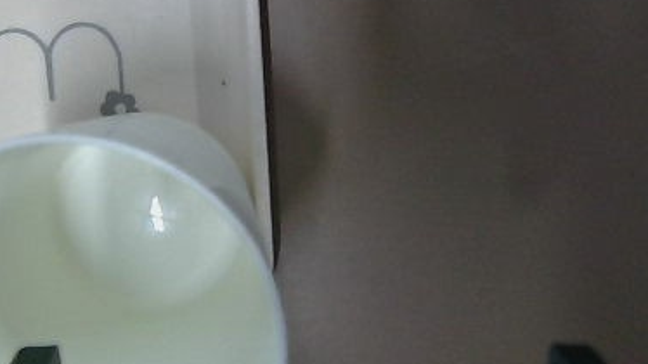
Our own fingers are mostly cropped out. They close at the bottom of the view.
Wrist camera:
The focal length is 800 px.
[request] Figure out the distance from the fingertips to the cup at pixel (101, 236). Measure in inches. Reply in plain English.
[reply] The cup at pixel (101, 236) is located 3.5 inches from the end effector's fingertips.
